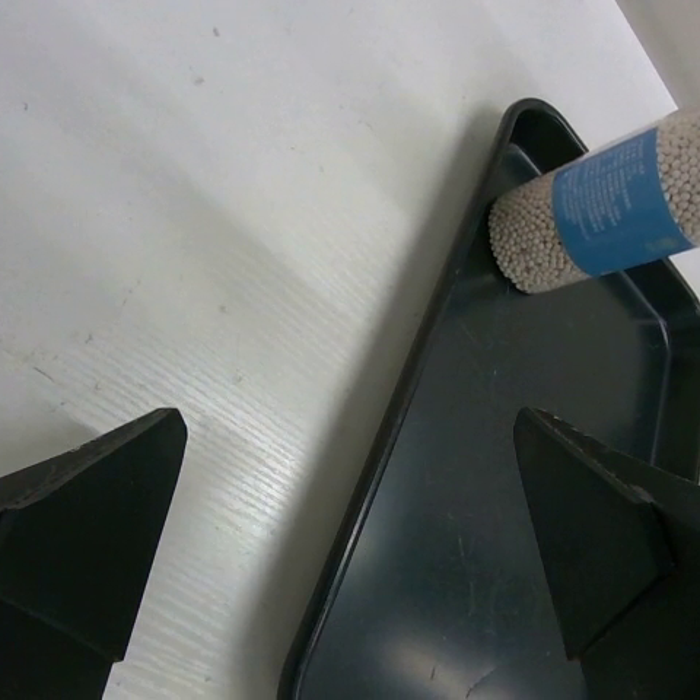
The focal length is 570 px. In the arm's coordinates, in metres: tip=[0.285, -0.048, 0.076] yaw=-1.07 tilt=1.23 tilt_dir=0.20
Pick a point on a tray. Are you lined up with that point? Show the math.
Tray: at (429, 605)
Going straight down, the gripper lands at: (234, 440)
Offset right in the picture ≈ 0.092 m
Offset up in the picture ≈ -0.065 m
Picture right, in the arm's axes = (cos(yaw), sin(yaw)) = (cos(-1.07), sin(-1.07)) = (0.480, -0.877)
Picture up, in the arm's axes = (-sin(yaw), cos(yaw)) = (0.877, 0.480)
Move = offset right * picture right + offset up * picture up = 0.092 * (0.480, -0.877) + (-0.065) * (0.877, 0.480) = (-0.013, -0.112) m
New position = tip + move = (0.285, -0.048) + (-0.013, -0.112) = (0.272, -0.160) m
Distance to move = sqrt((-0.013)^2 + (-0.112)^2) = 0.113 m
Lined up (within 0.02 m)? 0.113 >= 0.02, so no
